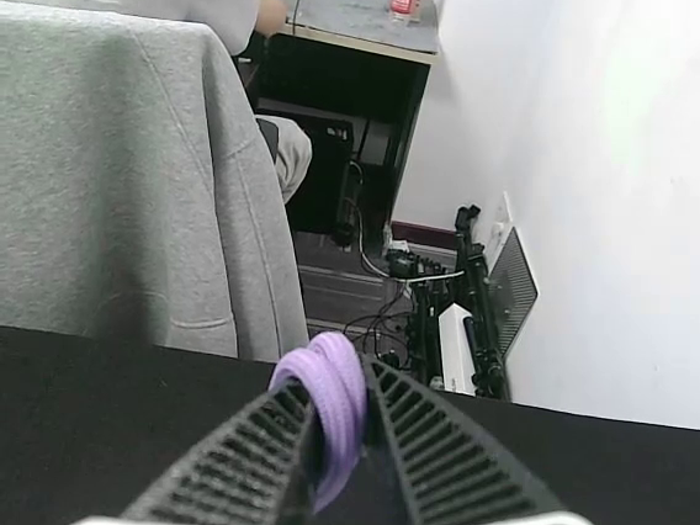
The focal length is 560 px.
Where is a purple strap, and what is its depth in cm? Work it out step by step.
Position in the image: (328, 403)
Edges: (304, 348), (351, 472)
Apparent size = √((351 − 304)² + (472 − 348)²) = 133 px
Real size ≈ 2.9 cm
Distance = focal length × real size / apparent size = 560 × 2.9 / 133 = 12.2 cm
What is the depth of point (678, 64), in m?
0.872
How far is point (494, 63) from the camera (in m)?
1.661
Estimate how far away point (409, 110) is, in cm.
174.7
